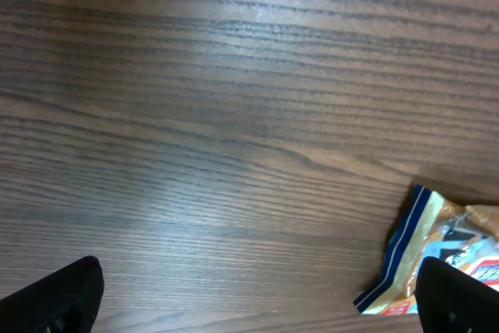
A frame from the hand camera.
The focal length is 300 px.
1. I need the distance between the fingertips and the packet. Give it in cm. Round it.
25cm
